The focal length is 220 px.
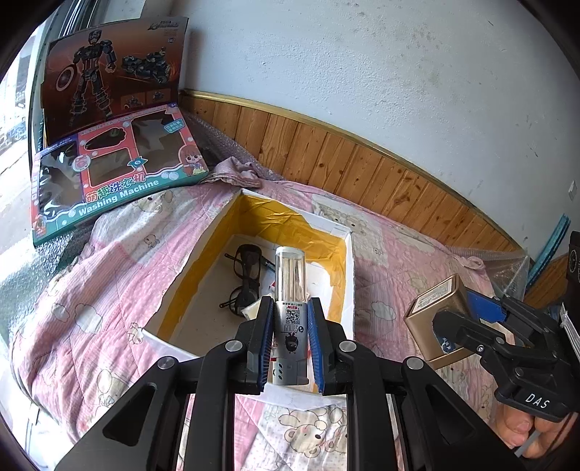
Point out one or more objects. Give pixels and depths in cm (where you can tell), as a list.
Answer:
- silver tube (290, 275): 12.7 cm
- gold tin (431, 308): 11.9 cm
- crumpled cloth (236, 170)
- white box (349, 283): 32.1 cm
- pink patterned quilt (108, 275): 30.0 cm

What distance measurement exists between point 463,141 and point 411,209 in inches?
12.61

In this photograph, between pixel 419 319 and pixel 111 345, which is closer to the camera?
pixel 419 319

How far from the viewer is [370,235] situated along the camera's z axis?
2.131 ft

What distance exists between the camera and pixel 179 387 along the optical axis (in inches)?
2.41

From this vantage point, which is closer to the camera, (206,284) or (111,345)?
(111,345)

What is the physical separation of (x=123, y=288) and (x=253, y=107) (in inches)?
23.27

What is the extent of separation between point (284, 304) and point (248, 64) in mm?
688

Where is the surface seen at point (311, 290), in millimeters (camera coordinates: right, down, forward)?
(44, 89, 434)

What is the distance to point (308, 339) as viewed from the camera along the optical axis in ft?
0.35

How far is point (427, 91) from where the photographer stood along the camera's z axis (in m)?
0.44

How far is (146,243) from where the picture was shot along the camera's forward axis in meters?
0.38

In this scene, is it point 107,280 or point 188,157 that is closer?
point 107,280

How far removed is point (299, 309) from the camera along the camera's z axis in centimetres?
11.5

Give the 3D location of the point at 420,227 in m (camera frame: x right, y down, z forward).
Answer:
(0.491, -0.069, 0.730)

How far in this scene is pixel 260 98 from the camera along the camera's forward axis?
56.0 cm

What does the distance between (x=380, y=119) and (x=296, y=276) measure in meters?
0.62

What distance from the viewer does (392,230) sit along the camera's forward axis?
2.350ft
